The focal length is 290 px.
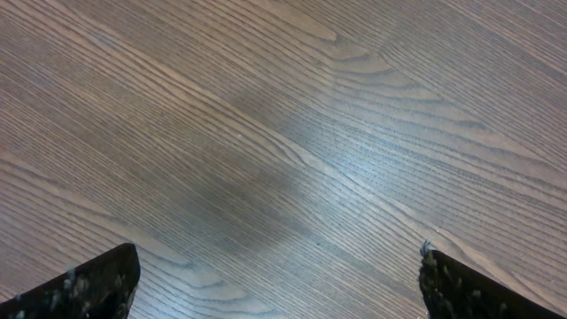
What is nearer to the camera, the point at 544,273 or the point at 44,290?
the point at 44,290

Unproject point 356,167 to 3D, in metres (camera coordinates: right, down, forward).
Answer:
(0.076, 0.008, 0.303)

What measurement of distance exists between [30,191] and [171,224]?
0.500 feet

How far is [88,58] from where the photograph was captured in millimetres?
301

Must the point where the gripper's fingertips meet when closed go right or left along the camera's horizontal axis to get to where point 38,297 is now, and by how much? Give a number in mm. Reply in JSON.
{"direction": "left", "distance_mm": 51}

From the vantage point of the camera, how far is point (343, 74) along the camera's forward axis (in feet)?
1.00

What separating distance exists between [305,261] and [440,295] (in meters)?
0.23

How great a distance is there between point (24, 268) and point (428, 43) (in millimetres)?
489

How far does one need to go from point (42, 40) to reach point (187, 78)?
159 mm

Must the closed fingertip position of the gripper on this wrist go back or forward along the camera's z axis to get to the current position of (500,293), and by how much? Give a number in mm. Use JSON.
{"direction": "back", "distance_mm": 30}

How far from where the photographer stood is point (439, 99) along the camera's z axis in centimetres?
30.6

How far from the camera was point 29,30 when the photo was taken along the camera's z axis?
0.986 ft

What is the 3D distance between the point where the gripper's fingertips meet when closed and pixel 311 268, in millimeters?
224

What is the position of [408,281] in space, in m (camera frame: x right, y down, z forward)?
(0.132, 0.129, 0.303)

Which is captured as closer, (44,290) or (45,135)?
(44,290)

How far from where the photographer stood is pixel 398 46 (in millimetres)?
306

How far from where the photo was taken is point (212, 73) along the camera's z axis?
30.2 cm

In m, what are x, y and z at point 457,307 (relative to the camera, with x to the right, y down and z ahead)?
(0.047, 0.040, 0.078)

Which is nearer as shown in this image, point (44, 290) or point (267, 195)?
point (44, 290)

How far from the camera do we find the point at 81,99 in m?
0.30

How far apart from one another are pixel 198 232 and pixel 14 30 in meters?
0.29

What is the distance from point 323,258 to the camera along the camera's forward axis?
0.30 meters

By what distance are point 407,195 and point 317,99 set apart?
13.9 cm

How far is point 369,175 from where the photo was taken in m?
0.30

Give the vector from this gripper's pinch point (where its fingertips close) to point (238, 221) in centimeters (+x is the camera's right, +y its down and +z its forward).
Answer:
(-4.7, 3.1, 20.6)
